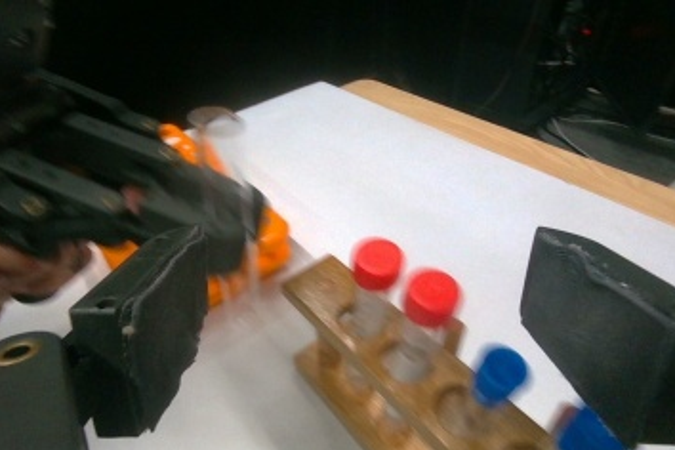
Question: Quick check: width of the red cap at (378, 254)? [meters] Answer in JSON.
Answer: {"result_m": 0.019}

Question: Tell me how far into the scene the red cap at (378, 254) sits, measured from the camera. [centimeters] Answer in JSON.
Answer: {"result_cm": 16.7}

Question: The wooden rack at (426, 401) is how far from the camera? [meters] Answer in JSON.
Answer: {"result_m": 0.167}

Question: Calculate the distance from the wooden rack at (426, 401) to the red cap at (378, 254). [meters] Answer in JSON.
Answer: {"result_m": 0.062}

